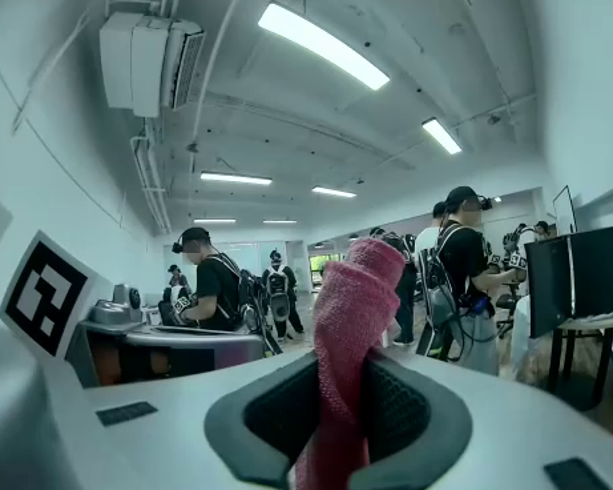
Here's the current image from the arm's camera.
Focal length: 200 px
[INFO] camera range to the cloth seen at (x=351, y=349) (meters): 0.08
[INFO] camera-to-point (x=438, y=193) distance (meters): 3.91
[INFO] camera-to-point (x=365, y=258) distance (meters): 0.10
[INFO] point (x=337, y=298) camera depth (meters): 0.09
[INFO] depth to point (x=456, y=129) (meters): 2.53
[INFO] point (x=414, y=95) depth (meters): 2.19
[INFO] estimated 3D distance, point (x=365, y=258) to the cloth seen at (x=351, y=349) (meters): 0.05
